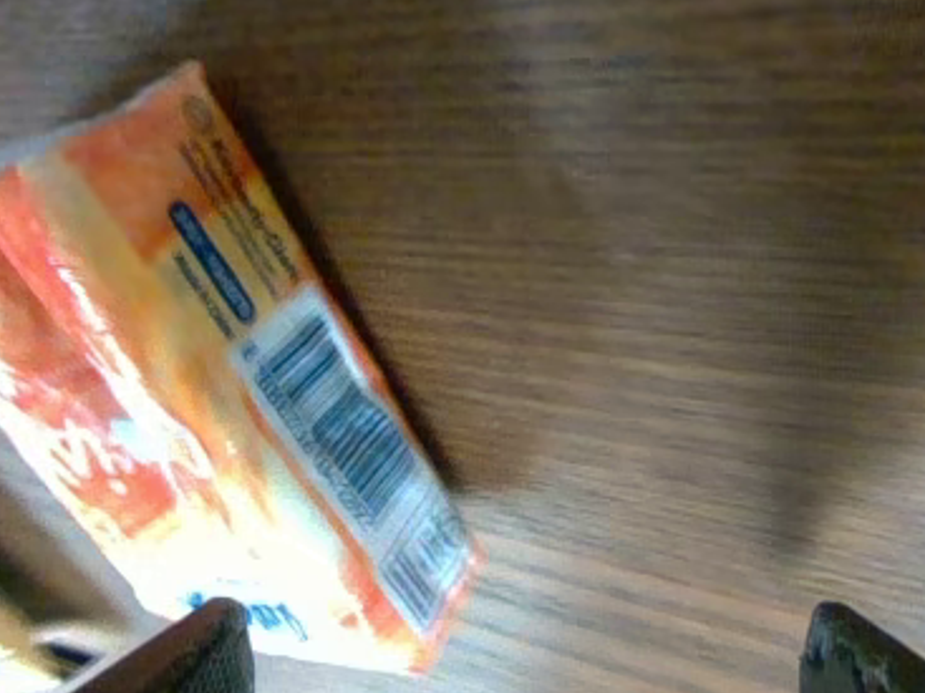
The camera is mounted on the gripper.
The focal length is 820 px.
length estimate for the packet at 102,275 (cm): 7.2
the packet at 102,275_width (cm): 4.6
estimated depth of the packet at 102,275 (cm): 8.2
